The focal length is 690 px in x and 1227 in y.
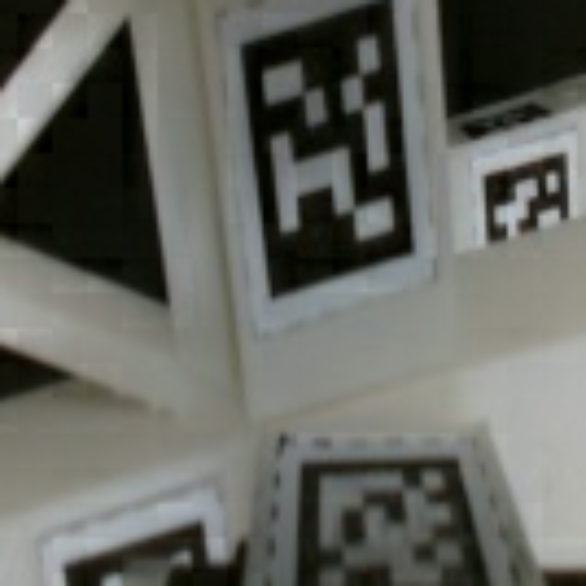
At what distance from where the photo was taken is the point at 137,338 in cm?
10.7

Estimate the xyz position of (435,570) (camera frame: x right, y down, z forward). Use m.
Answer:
(0.014, 0.016, 0.068)

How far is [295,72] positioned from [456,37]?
105mm

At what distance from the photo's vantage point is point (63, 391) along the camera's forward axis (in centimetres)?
12.4

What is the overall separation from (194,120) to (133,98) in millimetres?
95

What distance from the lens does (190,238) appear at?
0.102 meters

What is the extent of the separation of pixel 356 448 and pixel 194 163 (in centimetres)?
3.4

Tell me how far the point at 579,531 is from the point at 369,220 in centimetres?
4.0

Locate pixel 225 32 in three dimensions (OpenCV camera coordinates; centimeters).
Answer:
(-0.9, -1.9, 8.9)

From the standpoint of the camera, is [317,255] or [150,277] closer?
[317,255]

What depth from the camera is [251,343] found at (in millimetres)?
96

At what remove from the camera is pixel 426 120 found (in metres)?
0.090

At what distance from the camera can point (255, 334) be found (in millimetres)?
96

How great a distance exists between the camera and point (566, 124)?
160 mm

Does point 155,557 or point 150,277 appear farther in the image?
point 150,277

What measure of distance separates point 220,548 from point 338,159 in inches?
1.42

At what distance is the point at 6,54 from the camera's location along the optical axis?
0.186 meters

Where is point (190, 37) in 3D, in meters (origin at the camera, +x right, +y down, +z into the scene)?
(-0.014, -0.020, 0.097)

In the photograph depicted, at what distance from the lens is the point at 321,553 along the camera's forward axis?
0.235 ft
